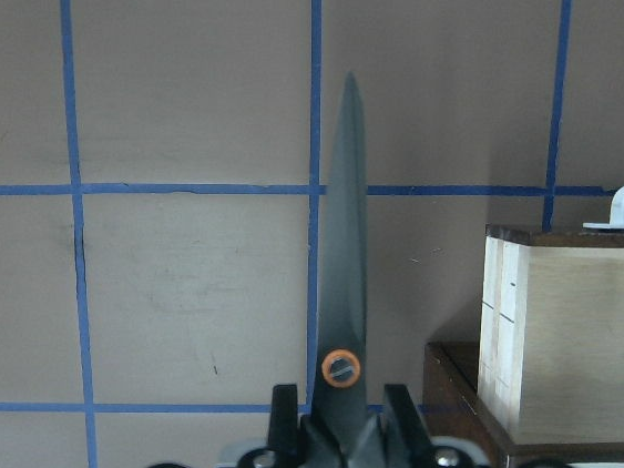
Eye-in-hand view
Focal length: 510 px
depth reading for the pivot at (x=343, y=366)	14.1 cm.
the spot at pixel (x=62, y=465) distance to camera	56.7 cm.
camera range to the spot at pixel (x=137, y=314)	54.0 cm.
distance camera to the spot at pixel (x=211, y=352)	54.9 cm.
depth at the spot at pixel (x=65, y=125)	50.6 cm.
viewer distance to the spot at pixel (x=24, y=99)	50.1 cm.
